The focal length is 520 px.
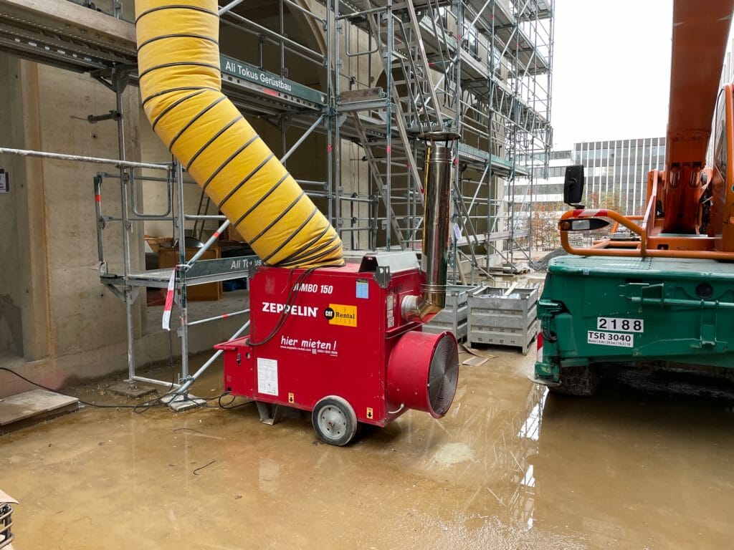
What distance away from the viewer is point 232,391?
4703mm

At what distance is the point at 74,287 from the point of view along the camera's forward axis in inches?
219

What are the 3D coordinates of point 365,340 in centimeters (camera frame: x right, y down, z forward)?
(-1, 51, 400)

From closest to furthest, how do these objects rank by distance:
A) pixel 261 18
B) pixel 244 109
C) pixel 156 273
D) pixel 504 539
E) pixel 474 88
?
pixel 504 539
pixel 156 273
pixel 244 109
pixel 261 18
pixel 474 88

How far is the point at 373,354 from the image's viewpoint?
3971 millimetres

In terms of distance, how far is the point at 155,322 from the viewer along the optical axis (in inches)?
273

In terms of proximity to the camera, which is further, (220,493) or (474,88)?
(474,88)

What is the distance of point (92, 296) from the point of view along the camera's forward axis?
18.8 feet

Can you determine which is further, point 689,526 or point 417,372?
point 417,372

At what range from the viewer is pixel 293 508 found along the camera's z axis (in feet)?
10.6

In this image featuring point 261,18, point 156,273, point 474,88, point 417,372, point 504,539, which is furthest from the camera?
point 474,88

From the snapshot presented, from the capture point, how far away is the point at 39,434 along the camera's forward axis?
438 centimetres

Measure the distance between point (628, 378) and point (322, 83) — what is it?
6.12 m

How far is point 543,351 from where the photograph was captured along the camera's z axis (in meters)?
4.45

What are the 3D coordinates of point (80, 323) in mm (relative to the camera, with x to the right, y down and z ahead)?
(-3130, 529, 5641)

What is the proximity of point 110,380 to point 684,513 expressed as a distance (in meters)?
5.52

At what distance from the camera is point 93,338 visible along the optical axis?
227 inches

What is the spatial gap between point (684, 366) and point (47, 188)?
247 inches

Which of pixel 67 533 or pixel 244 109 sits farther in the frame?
pixel 244 109

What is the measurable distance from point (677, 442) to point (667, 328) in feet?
3.30

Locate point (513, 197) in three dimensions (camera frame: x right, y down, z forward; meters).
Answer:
(4.14, -2.20, 14.57)

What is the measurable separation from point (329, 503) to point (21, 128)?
4650 mm

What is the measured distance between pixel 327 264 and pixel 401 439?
62.4 inches
